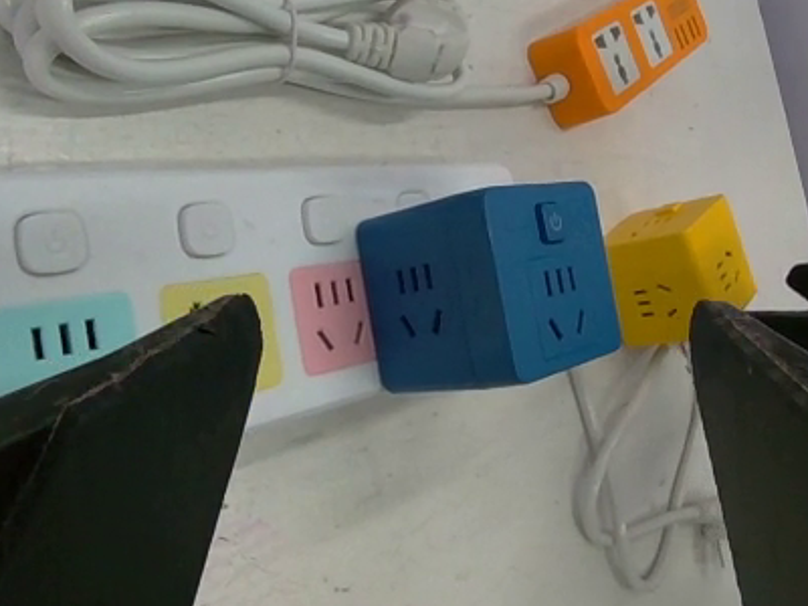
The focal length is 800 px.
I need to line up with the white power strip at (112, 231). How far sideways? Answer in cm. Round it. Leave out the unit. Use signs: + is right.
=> -10
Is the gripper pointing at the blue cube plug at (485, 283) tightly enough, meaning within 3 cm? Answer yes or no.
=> no
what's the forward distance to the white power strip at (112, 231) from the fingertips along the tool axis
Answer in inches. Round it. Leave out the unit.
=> 2
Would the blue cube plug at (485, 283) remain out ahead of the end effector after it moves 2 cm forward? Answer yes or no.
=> yes
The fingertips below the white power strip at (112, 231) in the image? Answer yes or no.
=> yes
